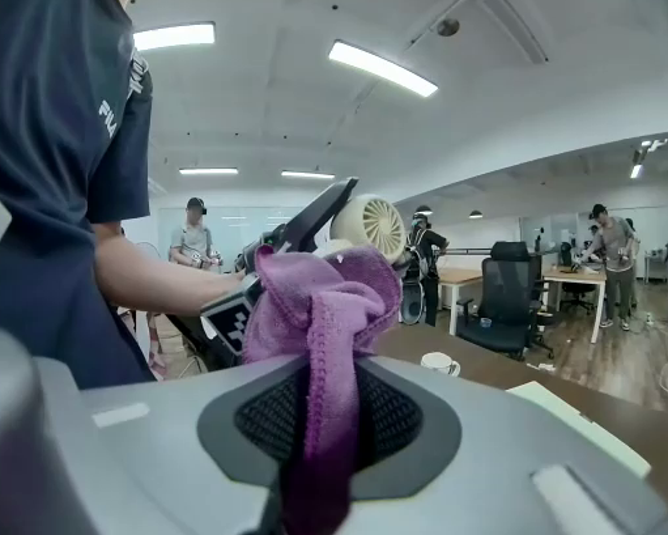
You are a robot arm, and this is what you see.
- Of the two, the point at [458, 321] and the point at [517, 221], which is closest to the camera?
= point at [458, 321]
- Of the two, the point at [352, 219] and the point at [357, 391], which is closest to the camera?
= point at [357, 391]
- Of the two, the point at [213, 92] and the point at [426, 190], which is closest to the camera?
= point at [213, 92]
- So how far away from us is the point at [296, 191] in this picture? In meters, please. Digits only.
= 5.56
